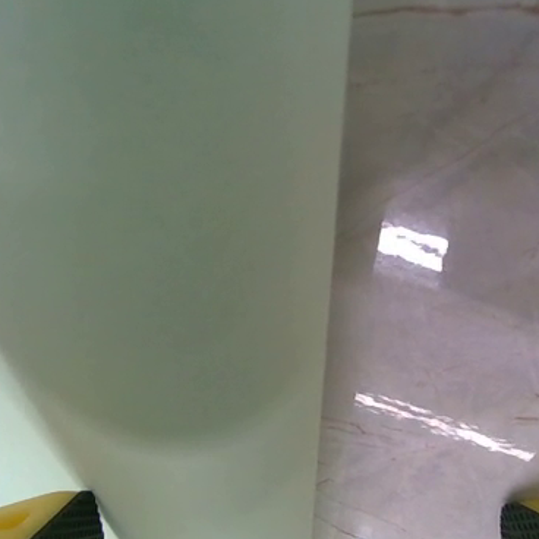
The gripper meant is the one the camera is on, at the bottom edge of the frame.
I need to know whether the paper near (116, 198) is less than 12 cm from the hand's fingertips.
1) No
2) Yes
2
